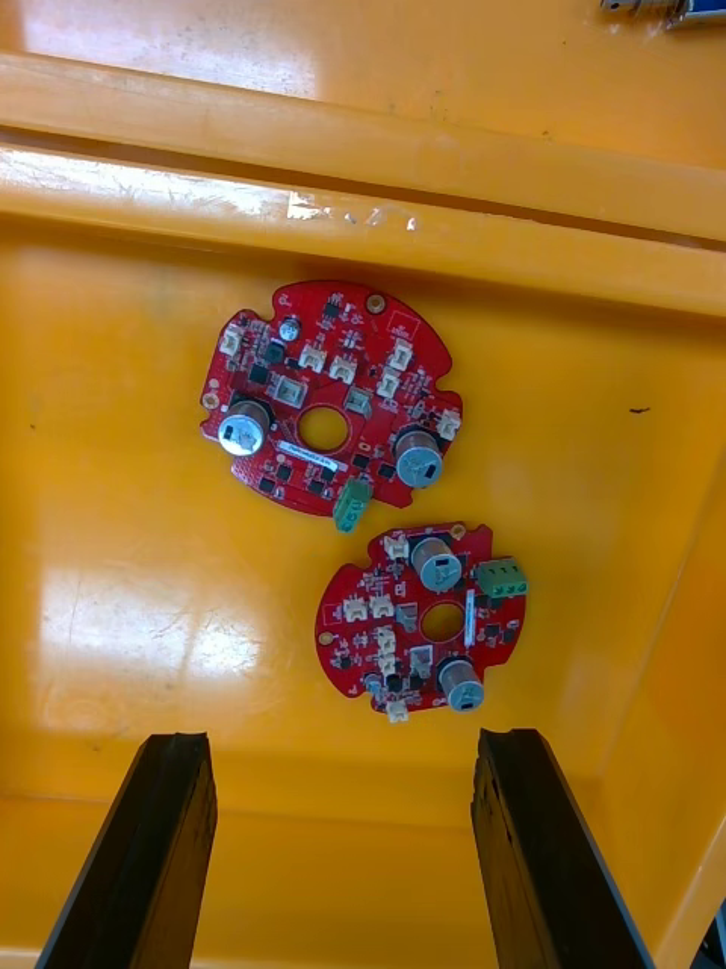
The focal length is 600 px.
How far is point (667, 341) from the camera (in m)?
0.22
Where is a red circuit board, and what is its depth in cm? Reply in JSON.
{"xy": [344, 330], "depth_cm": 20.5}
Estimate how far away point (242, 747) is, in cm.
28.2
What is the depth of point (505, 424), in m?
0.23
